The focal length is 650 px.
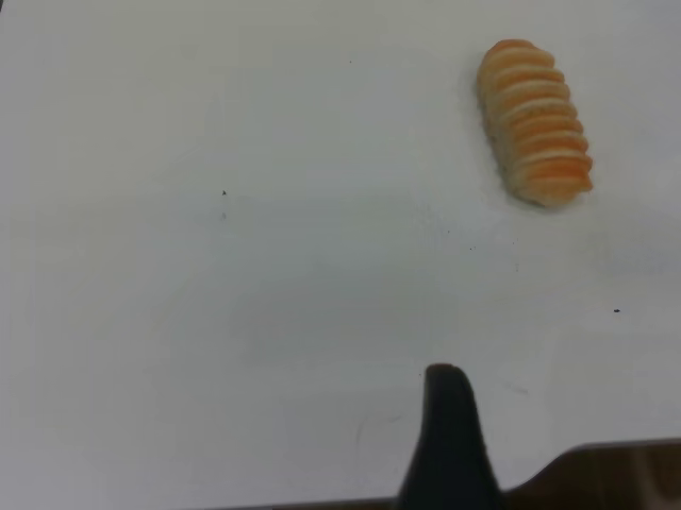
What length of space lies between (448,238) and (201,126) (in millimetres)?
218

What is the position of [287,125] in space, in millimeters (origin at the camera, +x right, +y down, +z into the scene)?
(-48, -111, 527)

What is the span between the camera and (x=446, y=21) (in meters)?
0.575

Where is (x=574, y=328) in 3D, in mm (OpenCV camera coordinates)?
(155, 46, 449)

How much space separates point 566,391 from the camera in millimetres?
429

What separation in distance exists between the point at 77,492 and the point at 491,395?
0.872 feet

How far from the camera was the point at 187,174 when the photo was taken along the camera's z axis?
50.7cm

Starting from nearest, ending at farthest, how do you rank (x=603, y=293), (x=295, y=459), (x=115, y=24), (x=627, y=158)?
(x=295, y=459) < (x=603, y=293) < (x=627, y=158) < (x=115, y=24)

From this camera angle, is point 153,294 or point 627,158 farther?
point 627,158

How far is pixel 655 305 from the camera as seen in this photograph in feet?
1.497

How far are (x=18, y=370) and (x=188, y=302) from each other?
11.8 cm

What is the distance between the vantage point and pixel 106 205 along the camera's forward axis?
49.5 cm

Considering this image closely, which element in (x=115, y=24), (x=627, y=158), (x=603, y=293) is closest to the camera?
(x=603, y=293)

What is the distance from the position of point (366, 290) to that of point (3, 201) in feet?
0.926

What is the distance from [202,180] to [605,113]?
12.86 inches

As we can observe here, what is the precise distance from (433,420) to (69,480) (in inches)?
14.65

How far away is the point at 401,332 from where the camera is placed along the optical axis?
44.9 cm

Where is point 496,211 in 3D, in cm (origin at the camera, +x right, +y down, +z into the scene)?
(11.2, -3.8, 49.1)

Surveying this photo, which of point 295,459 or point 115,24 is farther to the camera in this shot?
point 115,24

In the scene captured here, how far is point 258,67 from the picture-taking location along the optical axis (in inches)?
21.81

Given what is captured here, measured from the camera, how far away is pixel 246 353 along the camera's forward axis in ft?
1.452

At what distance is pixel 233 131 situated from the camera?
525mm

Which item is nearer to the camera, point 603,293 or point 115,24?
point 603,293
